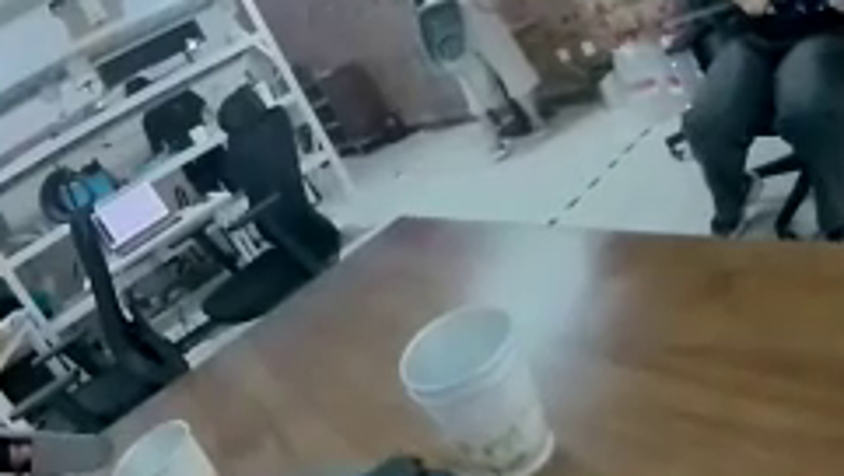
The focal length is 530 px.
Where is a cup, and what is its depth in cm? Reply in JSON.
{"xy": [499, 425], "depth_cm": 28.9}
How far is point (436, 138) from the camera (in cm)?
489.8
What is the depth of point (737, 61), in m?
1.31
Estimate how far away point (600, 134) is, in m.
2.94
